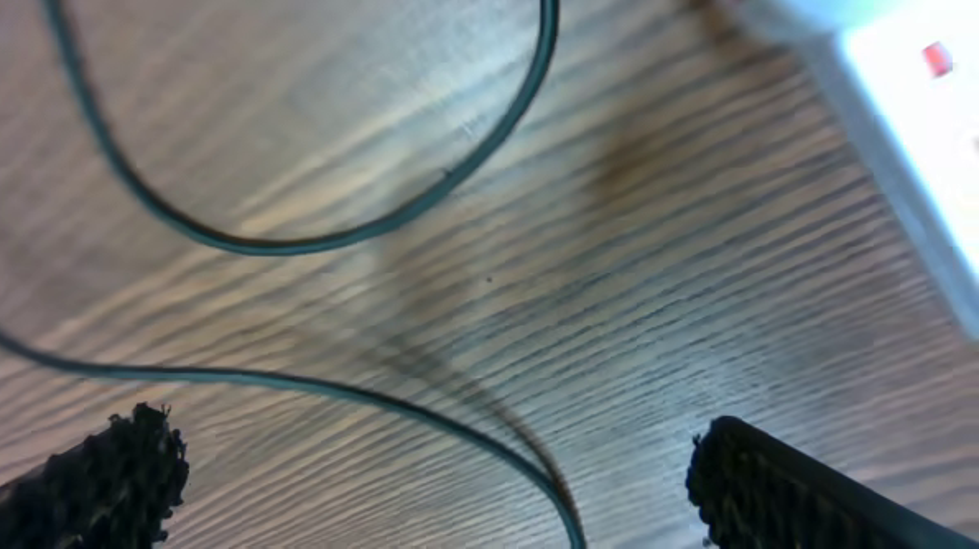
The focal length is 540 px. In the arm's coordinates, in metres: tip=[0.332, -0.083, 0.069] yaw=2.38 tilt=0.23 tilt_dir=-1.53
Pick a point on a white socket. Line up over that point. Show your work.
White socket: pixel (897, 106)
Where the gripper would land: (490, 297)
Error right in the image ≈ 0.090 m
Error up in the image ≈ 0.059 m
Image right, in the arm's axes = (cos(yaw), sin(yaw)) = (cos(2.38), sin(2.38)) = (-0.724, 0.690)
Image up, in the arm's axes = (-sin(yaw), cos(yaw)) = (-0.690, -0.724)
Move = error right · image right + error up · image up = 0.090 · (-0.724, 0.690) + 0.059 · (-0.690, -0.724) = (-0.106, 0.019) m
New position = tip + move = (0.332, -0.083) + (-0.106, 0.019) = (0.226, -0.064) m
Distance to move = √((-0.106)² + 0.019²) = 0.108 m
Lined up to begin with (within 0.02 m)? 0.108 ≥ 0.02, so no
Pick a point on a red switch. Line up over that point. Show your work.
Red switch: pixel (935, 58)
Where the gripper would land: (490, 297)
Error right in the image ≈ 0.094 m
Error up in the image ≈ 0.069 m
Image right, in the arm's axes = (cos(yaw), sin(yaw)) = (cos(2.38), sin(2.38)) = (-0.724, 0.690)
Image up, in the arm's axes = (-sin(yaw), cos(yaw)) = (-0.690, -0.724)
Move = error right · image right + error up · image up = 0.094 · (-0.724, 0.690) + 0.069 · (-0.690, -0.724) = (-0.116, 0.015) m
New position = tip + move = (0.332, -0.083) + (-0.116, 0.015) = (0.216, -0.068) m
Distance to move = √((-0.116)² + 0.015²) = 0.117 m
Lined up to begin with (within 0.02 m)? 0.117 ≥ 0.02, so no
